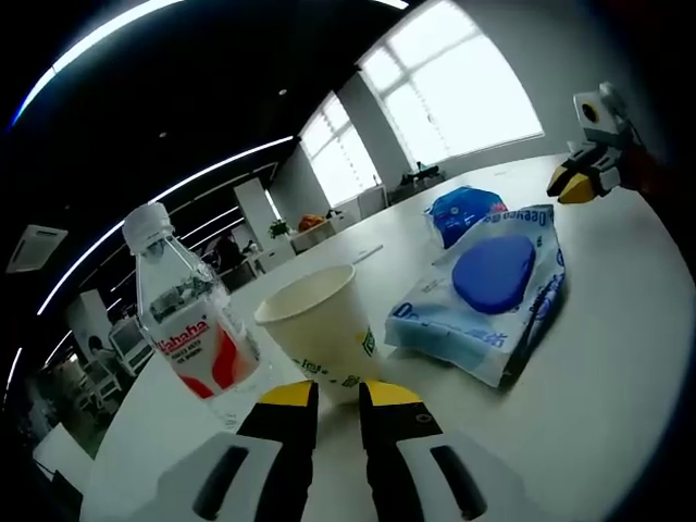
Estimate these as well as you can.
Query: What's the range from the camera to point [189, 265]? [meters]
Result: From the lens, point [189, 265] is about 0.10m away.
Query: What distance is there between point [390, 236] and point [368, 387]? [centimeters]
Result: The vector from point [390, 236] to point [368, 387] has a length of 51cm.
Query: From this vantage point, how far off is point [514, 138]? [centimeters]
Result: Point [514, 138] is at a depth of 151cm.
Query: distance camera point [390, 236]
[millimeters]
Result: The estimated depth of point [390, 236] from the camera is 578mm.
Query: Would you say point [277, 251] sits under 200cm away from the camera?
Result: No
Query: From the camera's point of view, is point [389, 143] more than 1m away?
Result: Yes
